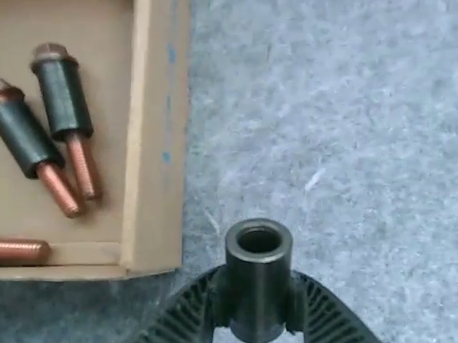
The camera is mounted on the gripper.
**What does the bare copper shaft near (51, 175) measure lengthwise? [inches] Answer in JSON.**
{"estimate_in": 1.1}

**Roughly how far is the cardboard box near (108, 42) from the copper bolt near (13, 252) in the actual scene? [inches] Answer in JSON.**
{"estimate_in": 4.4}

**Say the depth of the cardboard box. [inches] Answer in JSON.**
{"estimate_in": 7.8}

